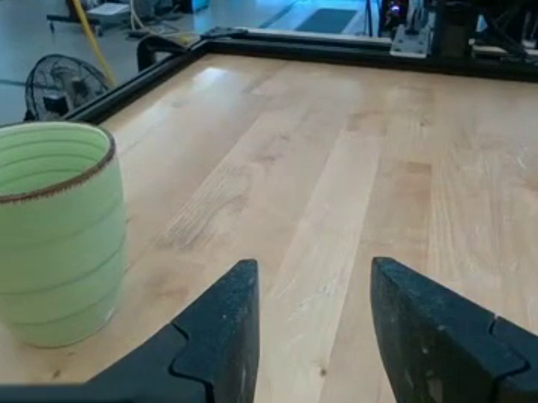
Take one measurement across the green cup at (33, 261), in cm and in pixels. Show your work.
True size ≈ 12.1 cm
Edges: (11, 125), (48, 346)
Apparent size = sqrt((48 - 11)^2 + (346 - 125)^2) = 224 px
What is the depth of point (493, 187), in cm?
41.4
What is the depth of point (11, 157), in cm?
26.4
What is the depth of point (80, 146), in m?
0.272
